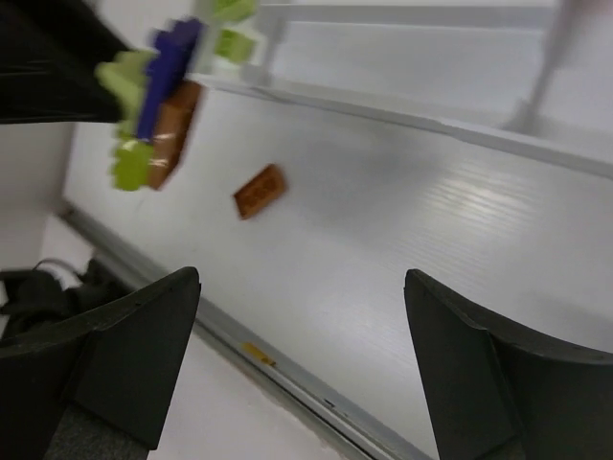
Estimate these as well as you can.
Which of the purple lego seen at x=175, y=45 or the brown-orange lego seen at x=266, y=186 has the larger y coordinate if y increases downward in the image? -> the brown-orange lego
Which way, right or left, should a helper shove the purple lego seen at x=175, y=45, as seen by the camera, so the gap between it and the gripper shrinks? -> right
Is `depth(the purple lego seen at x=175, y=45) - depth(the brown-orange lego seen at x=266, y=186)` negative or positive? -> negative
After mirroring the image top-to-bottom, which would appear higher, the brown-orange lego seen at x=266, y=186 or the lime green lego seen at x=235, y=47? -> the brown-orange lego
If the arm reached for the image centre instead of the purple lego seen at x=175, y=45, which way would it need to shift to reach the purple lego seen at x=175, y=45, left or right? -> left
